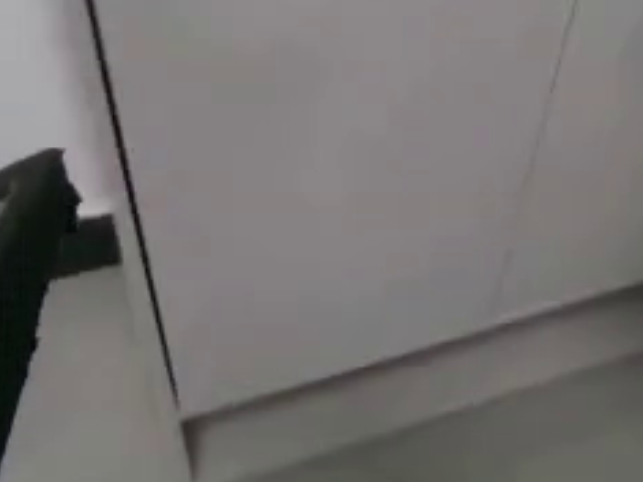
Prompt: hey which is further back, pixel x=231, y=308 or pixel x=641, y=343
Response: pixel x=641, y=343

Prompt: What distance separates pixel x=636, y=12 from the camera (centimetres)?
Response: 39.8

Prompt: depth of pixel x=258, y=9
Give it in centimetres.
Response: 31.2

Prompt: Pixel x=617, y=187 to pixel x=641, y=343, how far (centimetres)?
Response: 28.5

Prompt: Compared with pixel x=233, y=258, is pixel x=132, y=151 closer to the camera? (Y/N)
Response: Y.

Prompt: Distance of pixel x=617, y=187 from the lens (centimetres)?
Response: 50.6

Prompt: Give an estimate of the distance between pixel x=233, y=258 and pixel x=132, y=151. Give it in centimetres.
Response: 9.2

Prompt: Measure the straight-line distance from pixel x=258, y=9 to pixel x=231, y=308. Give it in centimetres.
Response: 17.6

